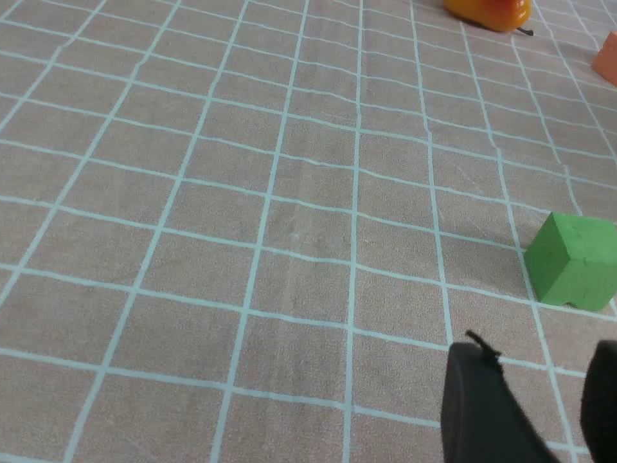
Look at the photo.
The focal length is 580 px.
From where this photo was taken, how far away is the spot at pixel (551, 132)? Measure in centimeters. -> 43.2 cm
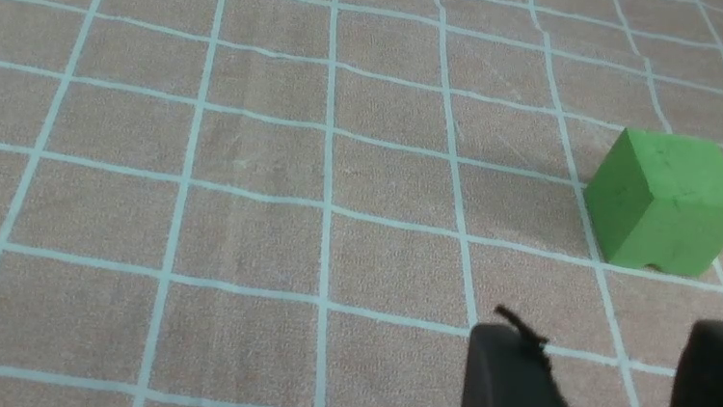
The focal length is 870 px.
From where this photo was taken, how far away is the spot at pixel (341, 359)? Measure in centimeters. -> 24.8 cm
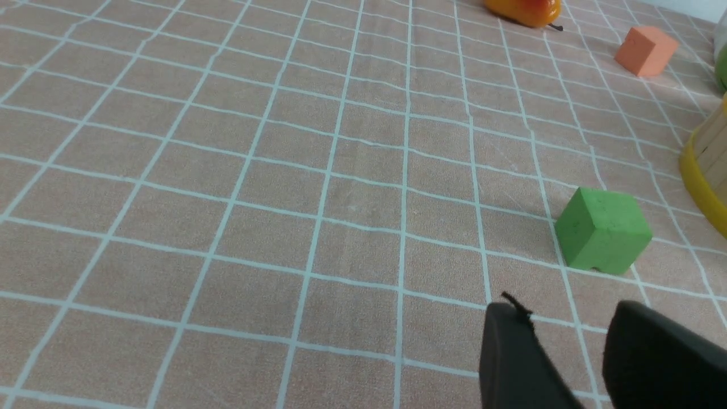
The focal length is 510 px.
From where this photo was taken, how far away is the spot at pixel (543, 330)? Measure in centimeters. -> 26.1 cm
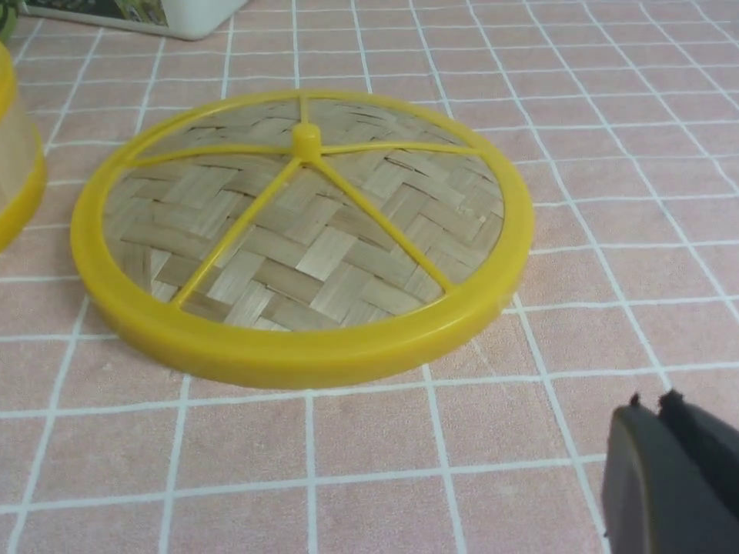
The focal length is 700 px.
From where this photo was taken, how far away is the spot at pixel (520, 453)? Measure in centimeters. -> 25.1 cm
